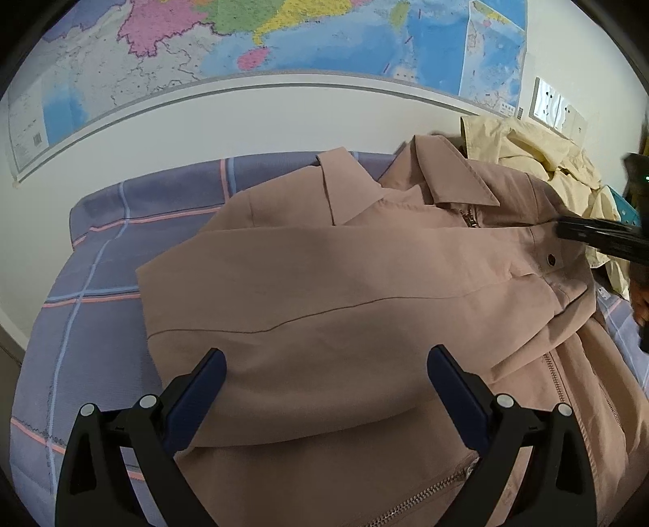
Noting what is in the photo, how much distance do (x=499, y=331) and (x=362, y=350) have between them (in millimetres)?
106

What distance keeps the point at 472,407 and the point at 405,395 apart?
51mm

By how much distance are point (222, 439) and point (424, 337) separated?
0.123 meters

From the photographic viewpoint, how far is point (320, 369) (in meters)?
0.119

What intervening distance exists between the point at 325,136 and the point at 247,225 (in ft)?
0.589

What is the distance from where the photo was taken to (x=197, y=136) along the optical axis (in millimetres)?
259

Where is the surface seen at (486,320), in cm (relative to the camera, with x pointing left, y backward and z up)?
(-11.7, -15.1, -3.2)

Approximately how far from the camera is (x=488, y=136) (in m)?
0.234

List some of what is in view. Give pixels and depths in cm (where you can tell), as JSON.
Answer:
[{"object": "large coloured wall map", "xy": [284, 49]}, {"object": "dusty-pink jacket", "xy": [325, 292], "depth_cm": 15.1}, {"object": "lavender plaid sheet", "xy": [102, 292]}, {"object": "dark snap button", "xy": [551, 258]}, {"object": "metal zipper", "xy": [471, 217], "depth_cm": 24.8}]

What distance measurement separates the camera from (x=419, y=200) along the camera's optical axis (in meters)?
0.273

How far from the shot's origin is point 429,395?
11.5cm

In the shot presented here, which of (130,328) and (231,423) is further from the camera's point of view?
(130,328)

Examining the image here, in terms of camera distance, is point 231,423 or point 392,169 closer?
point 231,423

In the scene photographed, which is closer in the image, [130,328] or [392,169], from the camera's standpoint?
[130,328]

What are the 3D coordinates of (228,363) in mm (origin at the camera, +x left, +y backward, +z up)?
(49, -116, -44)

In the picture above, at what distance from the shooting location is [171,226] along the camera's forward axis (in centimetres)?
24.4

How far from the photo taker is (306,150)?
0.983 ft

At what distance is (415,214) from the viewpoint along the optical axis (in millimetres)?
251
